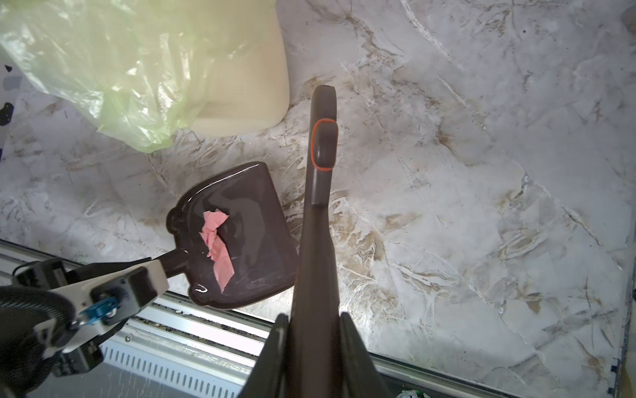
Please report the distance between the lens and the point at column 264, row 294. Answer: Approximately 30.8 centimetres.
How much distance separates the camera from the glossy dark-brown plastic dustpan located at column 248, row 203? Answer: Approximately 30.2 centimetres.
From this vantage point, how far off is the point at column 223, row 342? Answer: Approximately 37.5 centimetres.
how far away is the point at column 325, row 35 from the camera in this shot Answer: Approximately 39.2 centimetres.
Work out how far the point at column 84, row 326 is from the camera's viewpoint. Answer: Approximately 18.2 centimetres.
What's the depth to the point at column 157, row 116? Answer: Approximately 18.0 centimetres.
